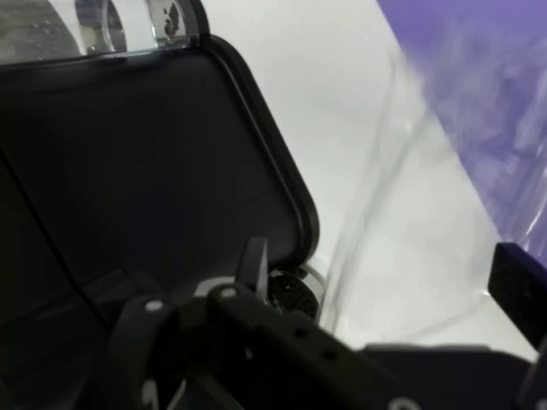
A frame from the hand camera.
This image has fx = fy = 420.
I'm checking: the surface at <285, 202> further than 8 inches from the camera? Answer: yes
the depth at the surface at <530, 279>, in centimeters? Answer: The camera is 12.7 centimeters from the surface at <530, 279>.
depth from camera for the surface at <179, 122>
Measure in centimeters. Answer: It's roughly 38.3 centimeters from the lens.
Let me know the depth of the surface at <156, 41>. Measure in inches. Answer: Roughly 16.8 inches from the viewpoint.
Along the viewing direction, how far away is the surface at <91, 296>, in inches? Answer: 11.5 inches.
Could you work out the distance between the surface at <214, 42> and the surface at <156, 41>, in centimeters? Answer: Close to 5.6 centimeters.
